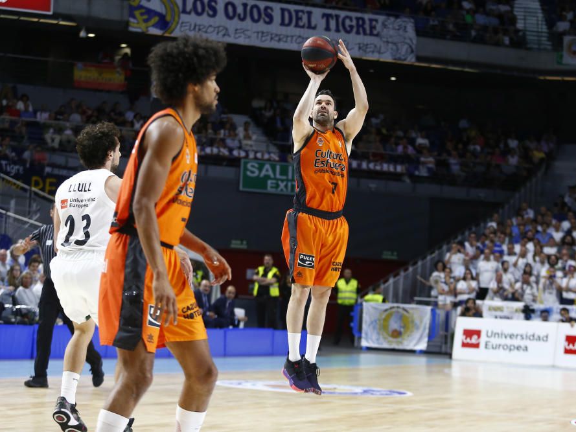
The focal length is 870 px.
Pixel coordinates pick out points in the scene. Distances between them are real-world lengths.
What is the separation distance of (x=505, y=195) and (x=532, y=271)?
645 centimetres

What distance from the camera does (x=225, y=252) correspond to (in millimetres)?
25597

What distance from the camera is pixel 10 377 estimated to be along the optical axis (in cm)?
1099

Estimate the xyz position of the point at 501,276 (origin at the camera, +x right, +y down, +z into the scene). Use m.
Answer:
(5.02, 1.41, 20.40)

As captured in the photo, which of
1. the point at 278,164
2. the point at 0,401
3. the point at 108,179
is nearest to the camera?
the point at 108,179

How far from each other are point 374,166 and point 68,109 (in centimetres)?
902

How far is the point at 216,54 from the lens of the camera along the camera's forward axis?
4.58 metres

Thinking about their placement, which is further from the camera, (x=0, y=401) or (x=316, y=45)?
(x=0, y=401)

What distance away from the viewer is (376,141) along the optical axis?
27.0 metres

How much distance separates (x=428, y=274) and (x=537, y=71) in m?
8.63

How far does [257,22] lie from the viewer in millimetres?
24705

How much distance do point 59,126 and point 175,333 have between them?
18.8m

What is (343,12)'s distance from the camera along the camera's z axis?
25492 millimetres

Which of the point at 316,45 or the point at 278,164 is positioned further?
the point at 278,164

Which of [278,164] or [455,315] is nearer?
[455,315]

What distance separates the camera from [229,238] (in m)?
25.2

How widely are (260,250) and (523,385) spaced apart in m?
13.7

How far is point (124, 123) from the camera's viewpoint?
2455cm

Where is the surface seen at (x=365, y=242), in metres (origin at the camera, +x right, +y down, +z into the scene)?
(2.37, 0.81, 26.62)

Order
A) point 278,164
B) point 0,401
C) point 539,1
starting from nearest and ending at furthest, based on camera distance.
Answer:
1. point 0,401
2. point 278,164
3. point 539,1

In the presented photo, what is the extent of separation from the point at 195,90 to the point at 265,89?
25.7 m

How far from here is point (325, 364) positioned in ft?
51.6

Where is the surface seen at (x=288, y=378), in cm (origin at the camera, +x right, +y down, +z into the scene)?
(1, 137, 738)
